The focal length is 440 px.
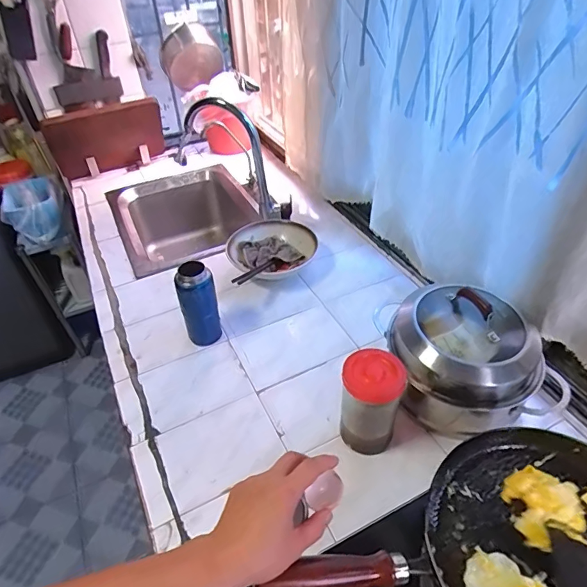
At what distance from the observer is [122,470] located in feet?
4.54

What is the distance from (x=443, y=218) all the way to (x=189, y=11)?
3.971 ft

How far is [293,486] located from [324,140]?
0.96 meters

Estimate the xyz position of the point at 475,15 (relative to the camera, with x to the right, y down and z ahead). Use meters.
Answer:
(0.262, -0.399, 0.627)

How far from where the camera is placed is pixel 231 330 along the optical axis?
35.69 inches

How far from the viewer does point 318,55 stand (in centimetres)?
100.3

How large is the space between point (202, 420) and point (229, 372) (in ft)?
0.34

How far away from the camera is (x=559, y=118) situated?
0.58 m

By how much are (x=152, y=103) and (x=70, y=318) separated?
83.0 cm

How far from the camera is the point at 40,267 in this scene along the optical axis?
1.47m

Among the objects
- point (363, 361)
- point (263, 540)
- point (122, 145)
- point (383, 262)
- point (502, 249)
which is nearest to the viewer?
point (263, 540)

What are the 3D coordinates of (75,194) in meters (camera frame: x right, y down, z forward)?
(-0.645, -0.294, 1.294)

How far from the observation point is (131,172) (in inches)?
57.66

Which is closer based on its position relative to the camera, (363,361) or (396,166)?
(363,361)

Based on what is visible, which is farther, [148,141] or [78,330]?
[78,330]

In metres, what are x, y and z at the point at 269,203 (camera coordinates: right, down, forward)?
(-0.061, -0.230, 1.114)

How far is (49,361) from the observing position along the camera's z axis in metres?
1.73

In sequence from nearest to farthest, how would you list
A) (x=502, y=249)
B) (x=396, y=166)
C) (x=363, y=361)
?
(x=363, y=361), (x=502, y=249), (x=396, y=166)

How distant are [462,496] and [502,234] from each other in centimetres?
43.1

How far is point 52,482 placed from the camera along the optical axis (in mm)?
1341

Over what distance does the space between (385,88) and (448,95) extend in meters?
0.17

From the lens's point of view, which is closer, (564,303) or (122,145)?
(564,303)

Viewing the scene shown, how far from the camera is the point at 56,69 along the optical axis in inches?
50.59
